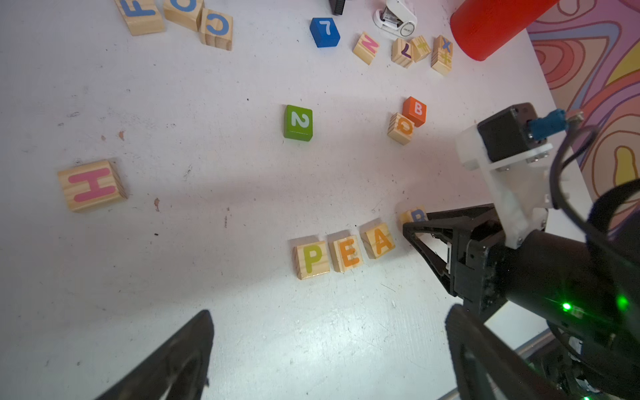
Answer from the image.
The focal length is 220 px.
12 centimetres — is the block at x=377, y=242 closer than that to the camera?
No.
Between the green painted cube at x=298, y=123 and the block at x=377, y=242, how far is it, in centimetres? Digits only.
14.9
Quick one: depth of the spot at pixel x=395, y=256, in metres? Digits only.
0.267
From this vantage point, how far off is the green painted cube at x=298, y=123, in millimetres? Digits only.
240
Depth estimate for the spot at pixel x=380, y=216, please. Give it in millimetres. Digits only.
272
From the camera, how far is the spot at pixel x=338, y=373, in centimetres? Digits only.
21.4
